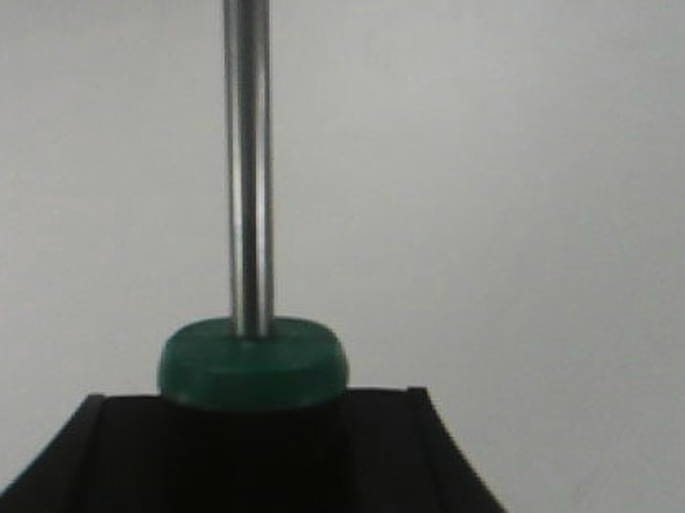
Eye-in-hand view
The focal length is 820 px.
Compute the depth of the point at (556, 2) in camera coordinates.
Approx. 43.7cm.
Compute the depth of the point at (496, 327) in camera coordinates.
Approx. 37.2cm.
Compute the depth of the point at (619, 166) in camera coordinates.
Approx. 41.6cm.
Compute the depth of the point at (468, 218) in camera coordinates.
Approx. 38.5cm.
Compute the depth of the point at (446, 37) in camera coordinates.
Approx. 41.3cm.
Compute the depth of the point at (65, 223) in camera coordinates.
Approx. 33.5cm.
